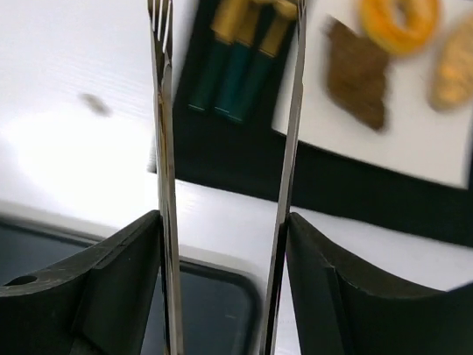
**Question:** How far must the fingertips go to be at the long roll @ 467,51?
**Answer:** 34.1 centimeters.

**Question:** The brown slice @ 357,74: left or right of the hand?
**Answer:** Right.

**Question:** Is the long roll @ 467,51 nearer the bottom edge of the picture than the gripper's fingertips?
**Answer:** No.

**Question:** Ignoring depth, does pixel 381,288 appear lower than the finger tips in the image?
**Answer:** Yes.

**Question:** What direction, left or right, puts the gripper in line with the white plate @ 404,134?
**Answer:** Right.

